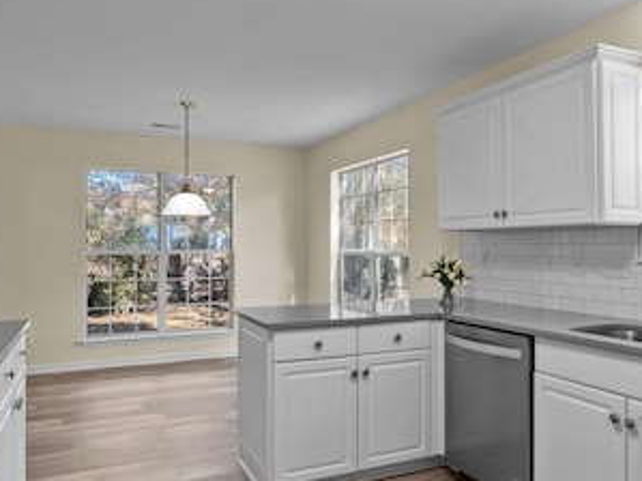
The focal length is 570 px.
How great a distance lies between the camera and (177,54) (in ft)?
12.0

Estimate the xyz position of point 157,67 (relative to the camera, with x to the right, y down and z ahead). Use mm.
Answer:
(-1102, -1184, 3934)

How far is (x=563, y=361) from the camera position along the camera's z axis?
7.90 feet

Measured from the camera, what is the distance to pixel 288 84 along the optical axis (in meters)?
4.34

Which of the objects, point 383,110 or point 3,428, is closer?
point 3,428

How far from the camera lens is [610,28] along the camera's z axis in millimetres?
2989

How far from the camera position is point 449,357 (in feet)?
10.2

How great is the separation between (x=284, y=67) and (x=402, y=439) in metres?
2.53

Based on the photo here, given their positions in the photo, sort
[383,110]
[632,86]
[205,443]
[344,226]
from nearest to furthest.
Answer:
1. [632,86]
2. [205,443]
3. [383,110]
4. [344,226]

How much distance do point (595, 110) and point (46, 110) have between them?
14.8ft

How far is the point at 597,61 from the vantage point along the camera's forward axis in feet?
8.85

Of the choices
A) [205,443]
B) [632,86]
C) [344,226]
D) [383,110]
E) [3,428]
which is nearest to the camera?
[3,428]

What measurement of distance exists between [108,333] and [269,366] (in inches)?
154

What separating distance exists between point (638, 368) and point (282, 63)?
2836 mm

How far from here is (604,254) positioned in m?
3.02

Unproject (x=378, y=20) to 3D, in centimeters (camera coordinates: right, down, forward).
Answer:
(33, -121, 311)

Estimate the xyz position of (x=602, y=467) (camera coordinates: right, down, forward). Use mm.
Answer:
(1137, 910, 2236)

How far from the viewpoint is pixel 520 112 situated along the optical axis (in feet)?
10.2

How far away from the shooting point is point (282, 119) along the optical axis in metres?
5.46

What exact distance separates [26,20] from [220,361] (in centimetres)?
402

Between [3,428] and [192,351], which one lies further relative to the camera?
[192,351]

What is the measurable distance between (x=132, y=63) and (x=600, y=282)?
10.6 ft

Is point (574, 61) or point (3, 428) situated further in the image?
point (574, 61)
